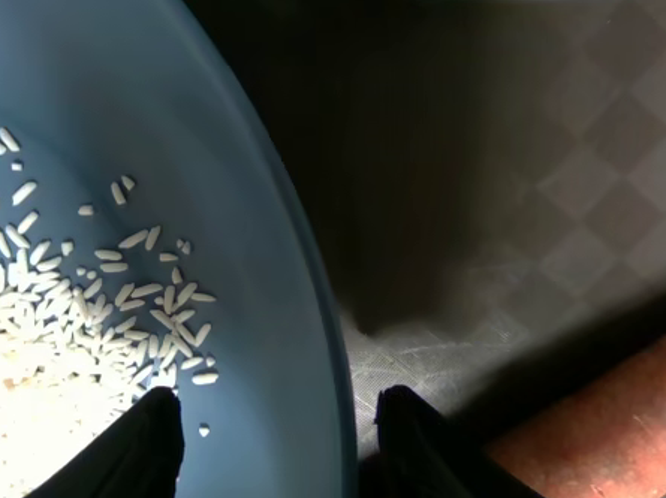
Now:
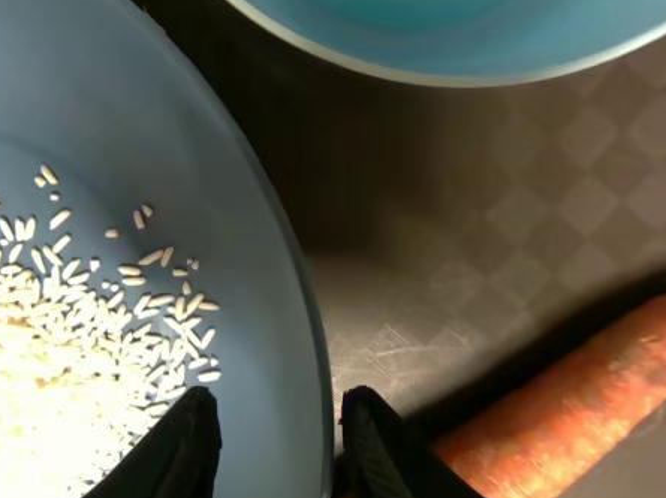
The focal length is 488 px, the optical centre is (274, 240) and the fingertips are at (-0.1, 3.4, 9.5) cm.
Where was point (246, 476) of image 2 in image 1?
[244, 491]
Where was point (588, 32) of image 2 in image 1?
out of view
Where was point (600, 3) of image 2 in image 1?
out of view
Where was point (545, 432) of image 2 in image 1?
[609, 455]
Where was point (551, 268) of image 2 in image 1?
[617, 250]
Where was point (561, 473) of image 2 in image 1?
out of view
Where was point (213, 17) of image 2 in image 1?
out of view
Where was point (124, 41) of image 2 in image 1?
out of view
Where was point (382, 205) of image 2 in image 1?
[408, 172]
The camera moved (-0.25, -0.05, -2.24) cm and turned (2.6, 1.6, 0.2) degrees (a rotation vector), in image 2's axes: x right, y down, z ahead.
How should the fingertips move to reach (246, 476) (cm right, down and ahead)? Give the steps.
In image 1: (244, 491)
Lens distortion: small
Without the rotation = (244, 491) rotated by (-2.6, -1.6, -0.2) degrees = (230, 520)
Parallax in y = 520 - 476 = 44 px
Pixels from centre = 520 - 240 = 280 px
Depth = (focal length · move down - pixels from centre · move ahead) / parallax = (488 · (-0.05) - 280 · (-2.24)) / 44 = (-24.4 - (-627.2)) / 44 = 602.8 / 44 = 13.7 cm
Right of the camera = (x - centre x) · depth / focal length = (246 - 274) · 13.7 / 488 = -0.8 cm
Down from the camera = (y - centre y) · depth / focal length = (476 - 240) · 13.7 / 488 = 6.6 cm
Offset = (right, down, depth) - fingertips = (-0.8, 6.6, 13.7) - (-0.1, 3.4, 9.5) = (-0.7, 3.2, 4.2) cm
Between the fingers? no
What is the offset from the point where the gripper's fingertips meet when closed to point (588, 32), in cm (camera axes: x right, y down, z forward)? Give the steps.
In image 1: out of view, so can't triangulate
Estimated depth ≈ 8.2 cm
Right of the camera = (x - centre x) · depth / focal length = (588 - 274) · 8.2 / 488 = 5.3 cm
Down from the camera = (y - centre y) · depth / focal length = (32 - 240) · 8.2 / 488 = -3.5 cm
Offset = (right, down, depth) - fingertips = (5.3, -3.5, 8.2) - (-0.1, 3.4, 9.5) = (5.4, -6.9, -1.3) cm
Between the fingers? no
